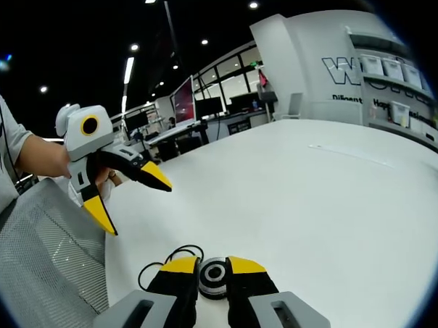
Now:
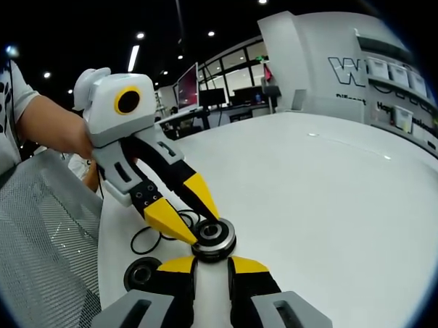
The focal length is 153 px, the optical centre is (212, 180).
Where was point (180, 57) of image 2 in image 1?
[175, 67]
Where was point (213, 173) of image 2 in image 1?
[211, 198]
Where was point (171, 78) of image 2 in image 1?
[168, 88]
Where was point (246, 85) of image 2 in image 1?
[243, 91]
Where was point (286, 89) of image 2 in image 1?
[282, 93]
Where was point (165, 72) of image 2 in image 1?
[161, 83]
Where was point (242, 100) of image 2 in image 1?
[239, 107]
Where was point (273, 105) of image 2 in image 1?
[270, 111]
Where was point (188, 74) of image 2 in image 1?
[183, 87]
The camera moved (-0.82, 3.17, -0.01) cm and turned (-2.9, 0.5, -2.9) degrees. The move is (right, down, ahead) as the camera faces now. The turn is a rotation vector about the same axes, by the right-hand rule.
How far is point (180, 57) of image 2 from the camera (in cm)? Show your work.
In image 1: (175, 67)
Lens distortion: too large to triangulate
Estimated depth ≈ 289.9 cm
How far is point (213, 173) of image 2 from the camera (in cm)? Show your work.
In image 1: (211, 198)
Lens distortion: small
With the camera's turn undone = (211, 198) rotated by (2.9, -0.5, 2.9) degrees = (209, 190)
Disparity in y = 190 - 173 = 17 px
Pixels from centre = 190 - 180 = 10 px
Depth = (focal length · move down - pixels from centre · move ahead) / disparity = (153 · 3.17 - 10 · (-0.01)) / 17 = (485.01 - (-0.1)) / 17 = 485.11 / 17 = 28.5 cm
